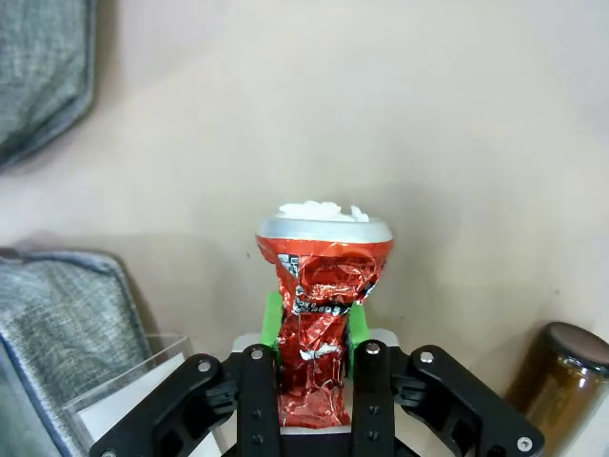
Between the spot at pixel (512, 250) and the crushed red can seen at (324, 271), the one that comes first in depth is the crushed red can seen at (324, 271).
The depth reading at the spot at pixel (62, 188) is 17.7 centimetres.
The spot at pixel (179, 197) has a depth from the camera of 16.5 centimetres.
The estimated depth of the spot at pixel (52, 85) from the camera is 12.7 centimetres.
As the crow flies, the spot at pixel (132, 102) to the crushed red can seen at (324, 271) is 13.4 centimetres.
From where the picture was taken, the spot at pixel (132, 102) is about 15.8 centimetres away.
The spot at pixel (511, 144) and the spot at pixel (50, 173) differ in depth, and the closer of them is the spot at pixel (511, 144).
